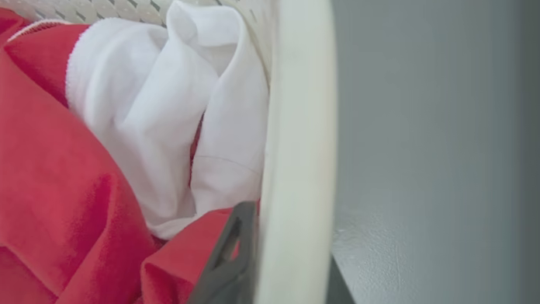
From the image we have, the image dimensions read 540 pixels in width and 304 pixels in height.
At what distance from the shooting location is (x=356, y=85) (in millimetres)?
211

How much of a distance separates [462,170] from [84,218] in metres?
0.175

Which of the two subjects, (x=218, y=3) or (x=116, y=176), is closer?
(x=116, y=176)

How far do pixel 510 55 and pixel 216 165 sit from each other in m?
0.160

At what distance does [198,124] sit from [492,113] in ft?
0.481

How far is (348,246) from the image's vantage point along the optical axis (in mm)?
197

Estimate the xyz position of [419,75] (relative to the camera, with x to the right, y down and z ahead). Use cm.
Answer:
(7.9, -4.0, 20.5)

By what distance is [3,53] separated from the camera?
0.170 m

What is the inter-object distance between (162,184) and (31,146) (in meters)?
0.050

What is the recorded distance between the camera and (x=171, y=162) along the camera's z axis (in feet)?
0.546

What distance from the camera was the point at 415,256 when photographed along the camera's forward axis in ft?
0.617

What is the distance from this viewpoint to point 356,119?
0.681ft

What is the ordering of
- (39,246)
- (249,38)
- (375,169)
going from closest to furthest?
1. (39,246)
2. (249,38)
3. (375,169)

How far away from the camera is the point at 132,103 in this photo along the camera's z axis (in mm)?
167

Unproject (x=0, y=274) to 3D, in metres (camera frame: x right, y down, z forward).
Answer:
(-0.117, 0.052, 0.161)

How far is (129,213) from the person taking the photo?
0.451ft

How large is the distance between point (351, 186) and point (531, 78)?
0.348 feet

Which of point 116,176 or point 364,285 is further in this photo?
point 364,285

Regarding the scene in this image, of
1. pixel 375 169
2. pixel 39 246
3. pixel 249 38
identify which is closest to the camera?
pixel 39 246

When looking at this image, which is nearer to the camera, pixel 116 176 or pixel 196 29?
pixel 116 176

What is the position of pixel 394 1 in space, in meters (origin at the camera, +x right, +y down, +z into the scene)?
(0.068, -0.081, 0.215)

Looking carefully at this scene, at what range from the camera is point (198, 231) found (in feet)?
0.417

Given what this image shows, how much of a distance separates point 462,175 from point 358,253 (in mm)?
66
